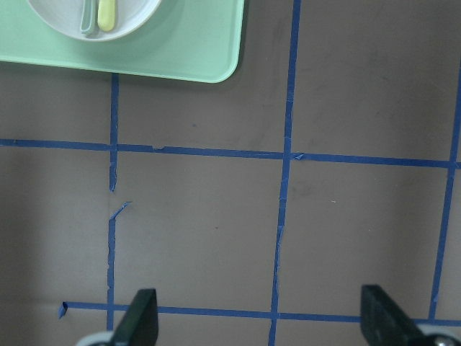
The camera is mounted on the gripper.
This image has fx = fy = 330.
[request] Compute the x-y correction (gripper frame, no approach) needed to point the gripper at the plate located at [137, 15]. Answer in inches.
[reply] 5.5 inches to the left; 9.4 inches up
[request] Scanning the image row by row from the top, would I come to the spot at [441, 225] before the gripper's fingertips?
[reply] Yes
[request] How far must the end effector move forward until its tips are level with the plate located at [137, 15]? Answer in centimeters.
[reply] Approximately 31.2 centimeters
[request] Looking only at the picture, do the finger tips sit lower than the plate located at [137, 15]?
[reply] Yes
